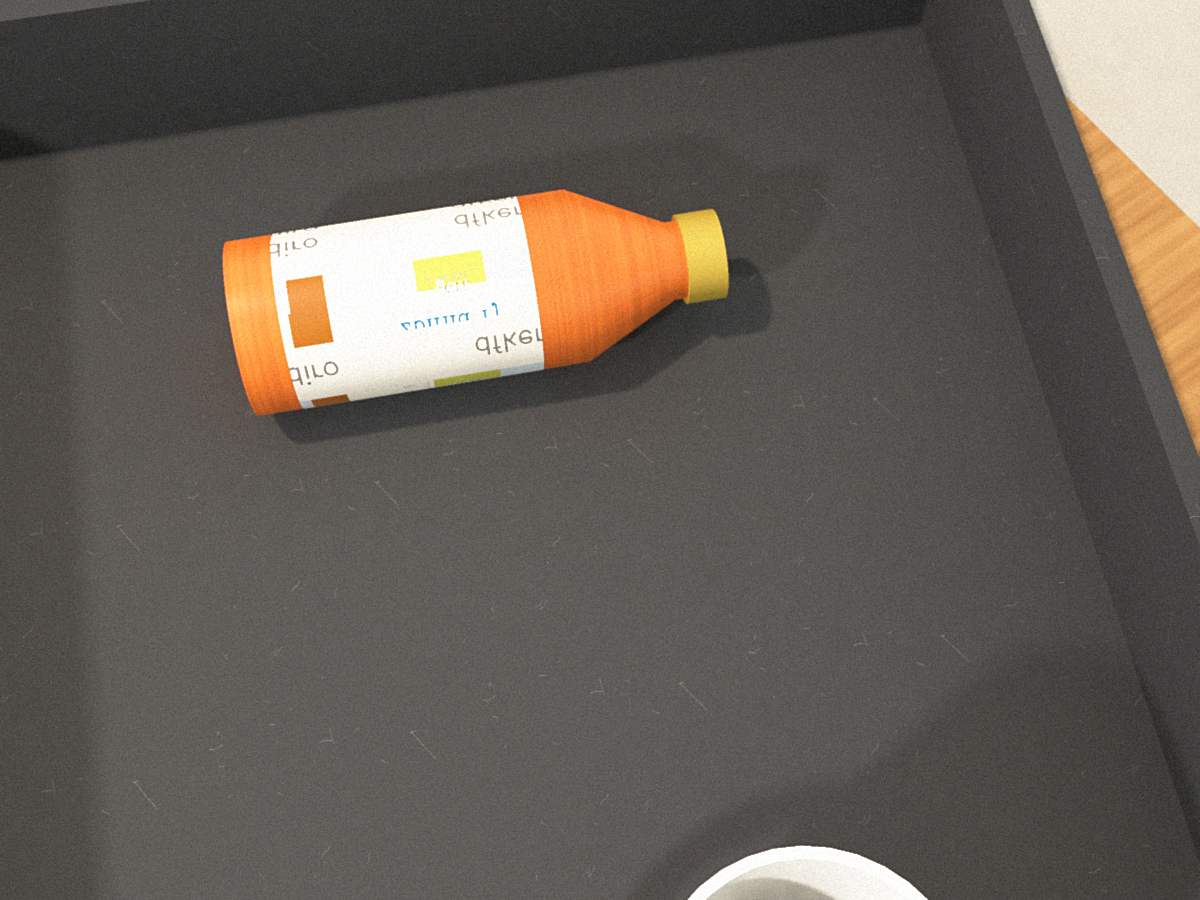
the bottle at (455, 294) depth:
489 millimetres.
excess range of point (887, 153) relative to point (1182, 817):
97 millimetres.
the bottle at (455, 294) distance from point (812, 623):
155 millimetres.
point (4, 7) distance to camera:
510 millimetres.
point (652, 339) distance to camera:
544 millimetres.
